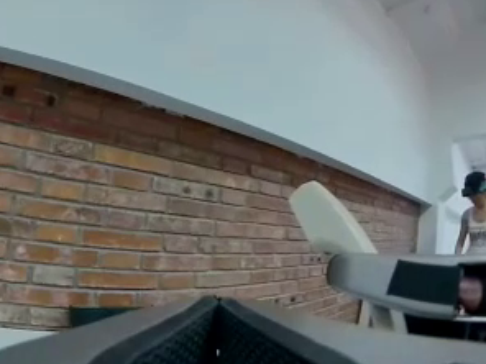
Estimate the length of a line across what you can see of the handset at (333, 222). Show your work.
Physical span: about 3.6 cm
Opposite edges: (310, 241), (349, 210)
Span in the image = sqrt((349 - 310)^2 + (241 - 210)^2) = 50 px
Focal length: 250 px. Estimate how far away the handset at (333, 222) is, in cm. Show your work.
Distance from the camera = focal length * physical span / span in the image = 250 * 3.6 / 50 = 18.0 cm
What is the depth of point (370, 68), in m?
1.399
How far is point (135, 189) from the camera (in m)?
0.716
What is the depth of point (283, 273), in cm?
102.2
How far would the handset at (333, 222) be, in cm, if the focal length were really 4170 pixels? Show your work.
Distance from the camera = focal length * physical span / span in the image = 4170 * 3.6 / 50 = 300.2 cm
